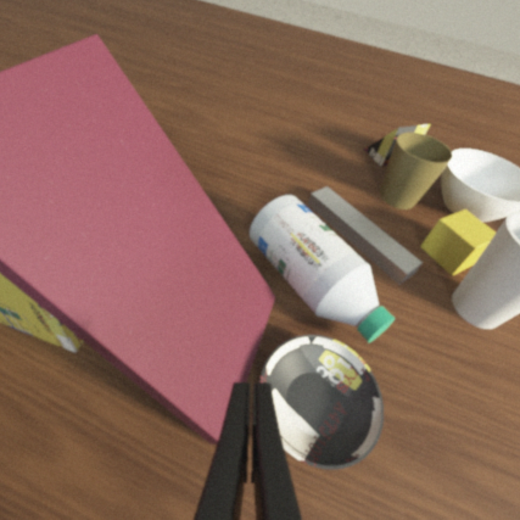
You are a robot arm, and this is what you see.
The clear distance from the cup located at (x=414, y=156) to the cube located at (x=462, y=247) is 2.0 inches.
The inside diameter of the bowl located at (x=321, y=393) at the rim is 3.5 inches.
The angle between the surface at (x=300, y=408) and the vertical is 90°.
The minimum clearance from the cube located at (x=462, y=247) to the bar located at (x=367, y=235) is 1.5 inches.
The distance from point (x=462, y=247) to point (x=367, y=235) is 3.8 inches.
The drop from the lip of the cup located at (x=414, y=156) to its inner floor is 3.0 inches.
